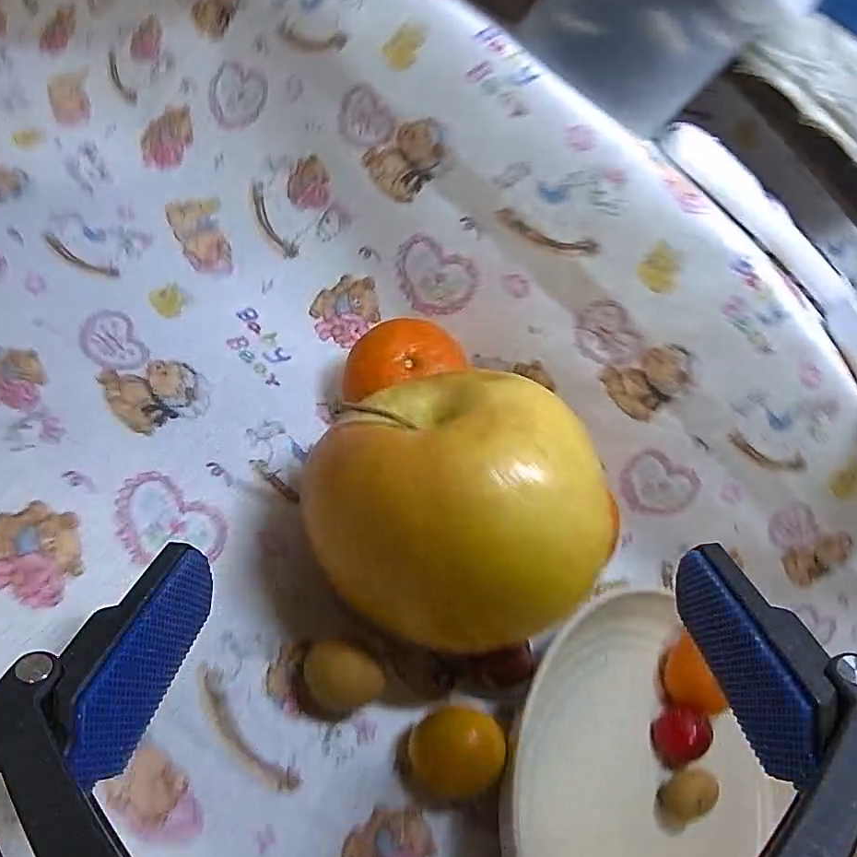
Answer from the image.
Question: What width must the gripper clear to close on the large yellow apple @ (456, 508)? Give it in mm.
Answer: Somewhere near 84 mm.

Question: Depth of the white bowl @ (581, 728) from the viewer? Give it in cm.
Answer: Close to 18 cm.

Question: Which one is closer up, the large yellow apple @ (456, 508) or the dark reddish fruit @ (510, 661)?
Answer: The large yellow apple is the nearer one.

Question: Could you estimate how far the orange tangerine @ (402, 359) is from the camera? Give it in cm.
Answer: Around 21 cm.

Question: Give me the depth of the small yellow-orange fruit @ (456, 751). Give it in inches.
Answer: Looks like 5 in.

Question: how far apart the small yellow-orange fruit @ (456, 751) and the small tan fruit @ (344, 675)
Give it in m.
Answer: It comes to 0.04 m.

